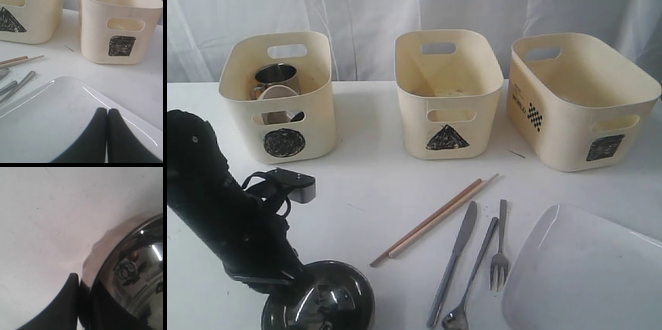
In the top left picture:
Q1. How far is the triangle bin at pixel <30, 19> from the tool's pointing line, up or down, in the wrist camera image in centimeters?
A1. In the tool frame, the up-or-down offset from the tool line to the triangle bin at pixel <30, 19> is 3.3 centimeters up.

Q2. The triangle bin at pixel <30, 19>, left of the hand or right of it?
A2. In this image, the triangle bin at pixel <30, 19> sits on the gripper's left.

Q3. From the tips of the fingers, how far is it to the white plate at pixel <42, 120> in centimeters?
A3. The straight-line distance between the gripper tips and the white plate at pixel <42, 120> is 19.6 centimeters.

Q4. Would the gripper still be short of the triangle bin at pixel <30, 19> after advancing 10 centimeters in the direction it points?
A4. Yes.

